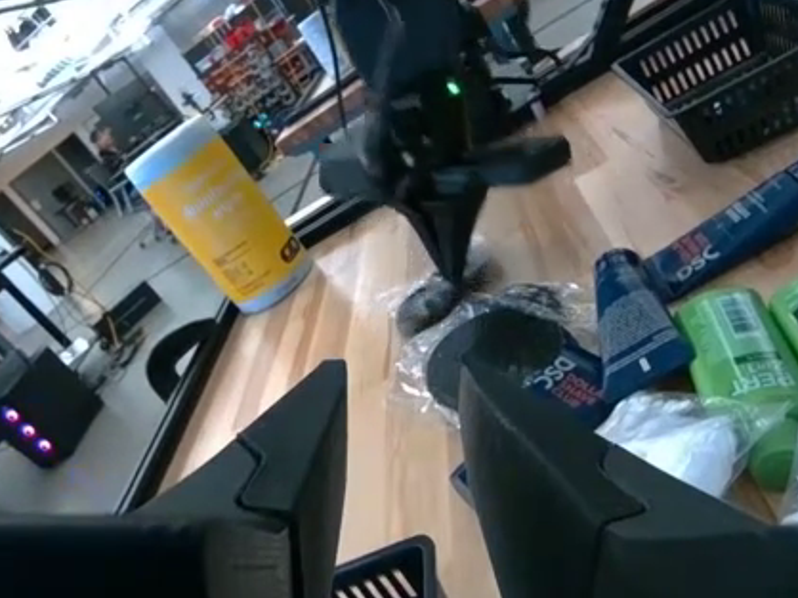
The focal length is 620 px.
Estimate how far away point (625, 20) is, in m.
0.649
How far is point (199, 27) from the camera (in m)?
5.179
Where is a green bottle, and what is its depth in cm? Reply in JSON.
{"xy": [745, 371], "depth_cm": 24.5}
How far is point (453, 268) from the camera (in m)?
0.446
